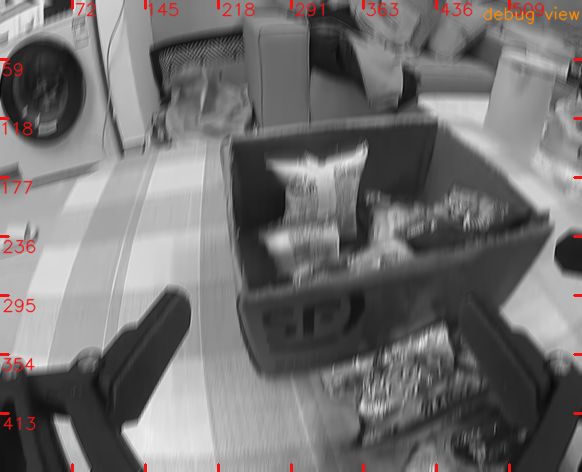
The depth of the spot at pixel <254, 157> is 33.3 centimetres.
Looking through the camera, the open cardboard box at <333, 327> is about 21.9 centimetres away.
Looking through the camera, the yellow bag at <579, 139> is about 65.3 centimetres away.
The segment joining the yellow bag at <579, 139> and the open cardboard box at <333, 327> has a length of 101.1 centimetres.
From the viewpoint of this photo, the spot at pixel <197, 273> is 36.9 centimetres away.
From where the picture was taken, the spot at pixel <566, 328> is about 26.1 centimetres away.
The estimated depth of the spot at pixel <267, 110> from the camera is 158.3 centimetres.
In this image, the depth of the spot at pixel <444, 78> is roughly 149.7 centimetres.
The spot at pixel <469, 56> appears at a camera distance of 175.4 centimetres.
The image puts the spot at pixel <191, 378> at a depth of 27.4 centimetres.
